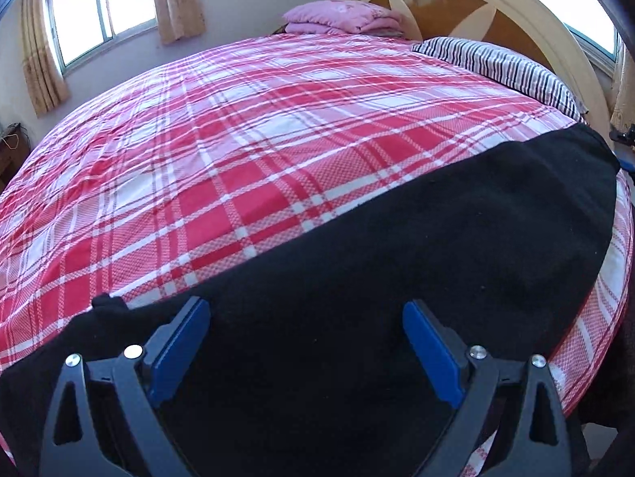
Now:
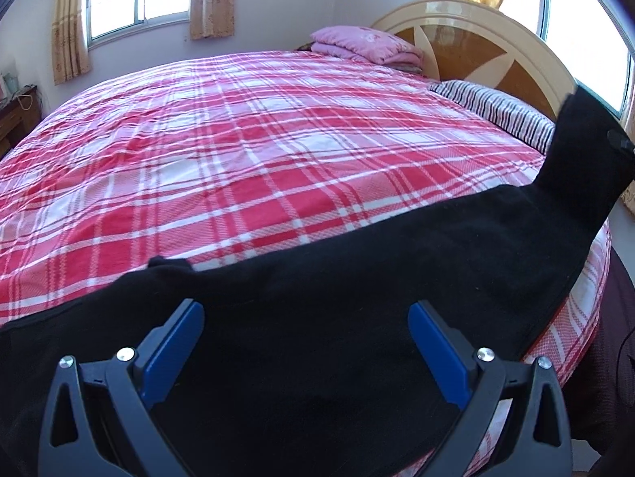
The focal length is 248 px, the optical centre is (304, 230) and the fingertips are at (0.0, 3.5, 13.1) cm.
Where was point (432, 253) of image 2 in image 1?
[418, 246]
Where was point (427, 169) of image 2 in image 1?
[410, 135]
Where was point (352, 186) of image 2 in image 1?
[311, 172]
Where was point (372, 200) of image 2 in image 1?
[337, 185]
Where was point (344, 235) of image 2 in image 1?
[300, 238]
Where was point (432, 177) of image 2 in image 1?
[416, 144]
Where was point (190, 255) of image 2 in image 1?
[135, 285]
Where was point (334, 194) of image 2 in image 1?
[287, 187]
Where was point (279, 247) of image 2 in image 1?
[221, 266]
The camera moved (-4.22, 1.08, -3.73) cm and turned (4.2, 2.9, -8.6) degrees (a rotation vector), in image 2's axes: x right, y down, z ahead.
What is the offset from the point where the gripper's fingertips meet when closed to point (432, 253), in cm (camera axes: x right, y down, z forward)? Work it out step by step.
In image 1: (418, 246)
Lens distortion: too large to triangulate
Estimated depth: about 16.1 cm
Right of the camera: about 9.2 cm
Down from the camera: about 1.6 cm
Offset = (right, down, depth) - fingertips = (9.2, 1.6, 16.1) - (0.0, 3.5, 13.1) = (9.2, -1.9, 3.0) cm
Between the fingers? no
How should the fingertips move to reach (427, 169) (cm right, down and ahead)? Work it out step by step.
In image 1: (410, 135)
Lens distortion: too large to triangulate
Estimated depth: about 26.2 cm
Right of the camera: about 14.6 cm
Down from the camera: about -7.2 cm
Offset = (right, down, depth) - fingertips = (14.6, -7.2, 26.2) - (0.0, 3.5, 13.1) = (14.6, -10.7, 13.1) cm
Between the fingers? no
